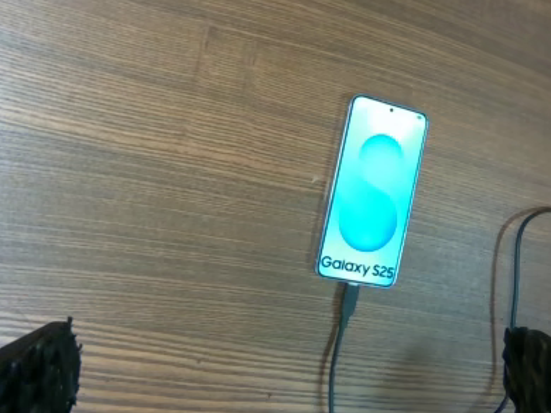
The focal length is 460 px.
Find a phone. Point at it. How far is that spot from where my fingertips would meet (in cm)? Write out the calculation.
Where the fingertips would meet: at (296, 350), depth ≈ 9.5 cm
Phone: at (382, 146), depth ≈ 36.8 cm
Forward = object depth − fingertip depth = 36.8 − 9.5 = 27.3 cm
Right of the fingertips ≈ 6.6 cm
Down from the fingertips ≈ -6.7 cm
Total distance = √(forward² + right² + down²) = √(27.3² + 6.6² + (-6.7)²) = 28.9 cm
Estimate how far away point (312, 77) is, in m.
0.357
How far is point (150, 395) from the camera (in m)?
0.328
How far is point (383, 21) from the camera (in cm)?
37.4
